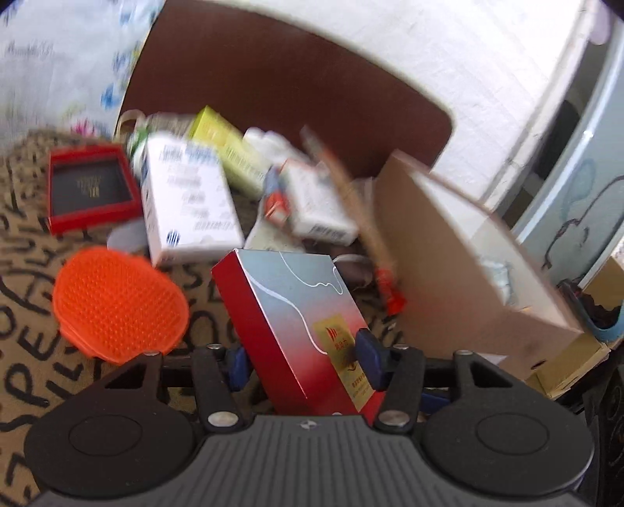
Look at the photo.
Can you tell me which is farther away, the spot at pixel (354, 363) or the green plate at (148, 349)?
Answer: not in frame
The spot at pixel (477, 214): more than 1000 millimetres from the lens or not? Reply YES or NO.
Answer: NO
